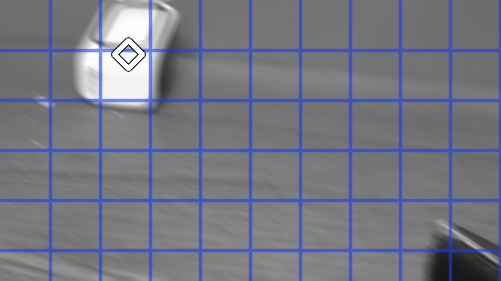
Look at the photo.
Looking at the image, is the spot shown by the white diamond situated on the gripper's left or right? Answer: left
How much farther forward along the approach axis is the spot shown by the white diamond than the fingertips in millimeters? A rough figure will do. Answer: ~399 mm
